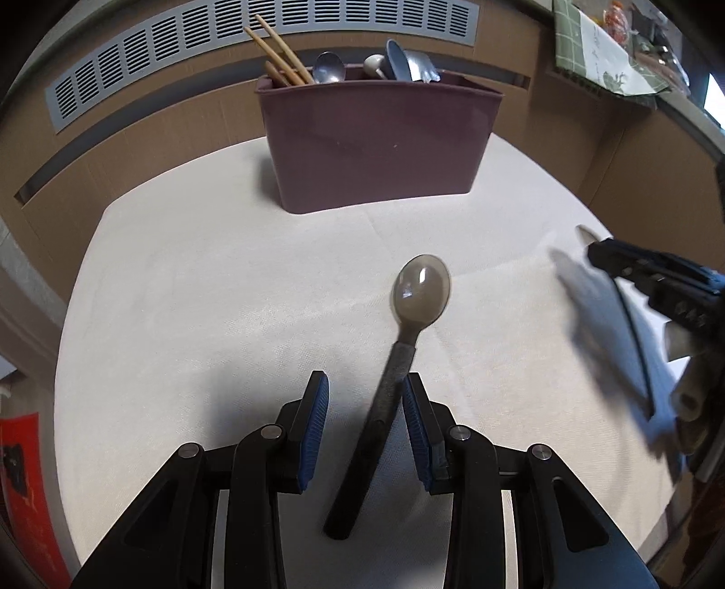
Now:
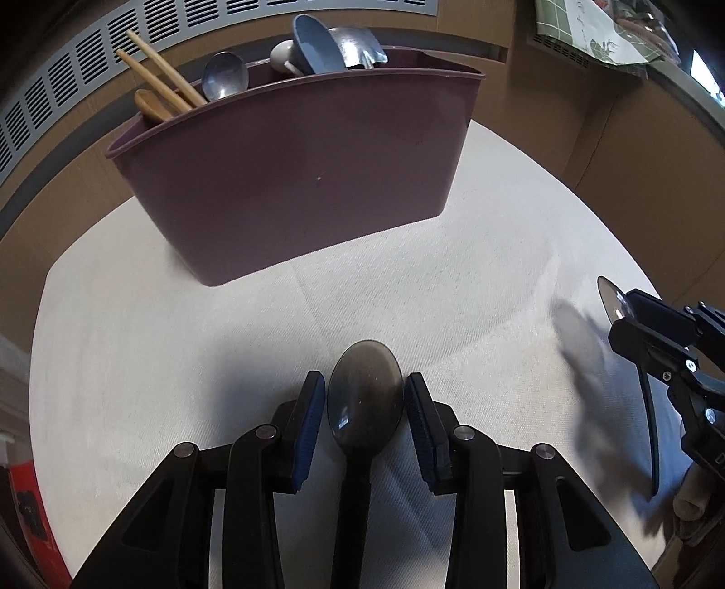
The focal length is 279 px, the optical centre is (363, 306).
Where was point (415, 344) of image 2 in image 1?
[451, 262]
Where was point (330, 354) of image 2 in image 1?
[391, 261]
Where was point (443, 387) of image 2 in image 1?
[471, 289]
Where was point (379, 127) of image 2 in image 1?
[434, 121]
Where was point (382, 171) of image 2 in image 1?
[432, 151]
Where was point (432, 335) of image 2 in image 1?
[462, 258]
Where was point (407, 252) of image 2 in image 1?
[444, 211]
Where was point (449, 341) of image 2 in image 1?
[474, 264]
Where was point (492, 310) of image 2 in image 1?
[504, 252]
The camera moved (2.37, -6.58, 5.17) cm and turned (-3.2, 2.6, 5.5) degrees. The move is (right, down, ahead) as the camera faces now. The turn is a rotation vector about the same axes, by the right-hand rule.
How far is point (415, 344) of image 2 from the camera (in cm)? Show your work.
Match in image 1: (451, 262)
Lens distortion: small
Corrected for the turn = (451, 262) rotated by (3.2, -2.6, -5.5) degrees = (433, 239)
Disparity in y = 239 - 344 = -105 px
Pixels from centre = 239 - 306 = -67 px
Depth = (focal length × move down - pixels from centre × move ahead) / disparity = (279 × (-6.58) - (-67) × 5.17) / (-105) = (-1835.82 - (-346.39)) / (-105) = -1489.43 / (-105) = 14.2 cm
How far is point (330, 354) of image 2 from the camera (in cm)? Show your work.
Match in image 1: (391, 261)
Lens distortion: small
Corrected for the turn = (391, 261) rotated by (3.2, -2.6, -5.5) degrees = (373, 243)
Disparity in y = 243 - 354 = -111 px
Pixels from centre = 243 - 306 = -63 px
Depth = (focal length × move down - pixels from centre × move ahead) / disparity = (279 × (-6.58) - (-63) × 5.17) / (-111) = (-1835.82 - (-325.71)) / (-111) = -1510.11 / (-111) = 13.6 cm
